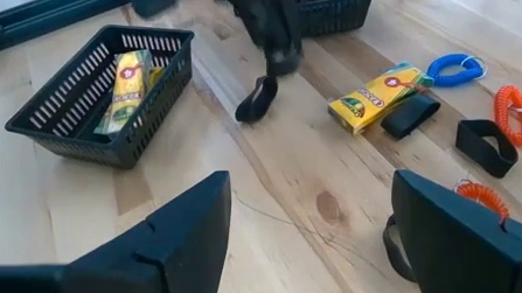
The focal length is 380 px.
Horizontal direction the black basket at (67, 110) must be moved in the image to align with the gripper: right.
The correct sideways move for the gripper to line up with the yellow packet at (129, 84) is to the left.
